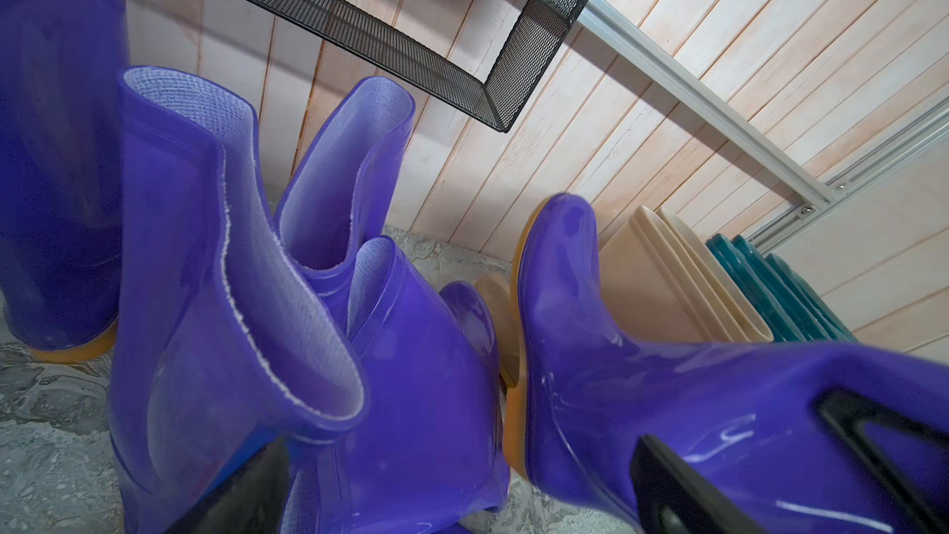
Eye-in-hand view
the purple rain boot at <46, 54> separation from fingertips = 258 mm
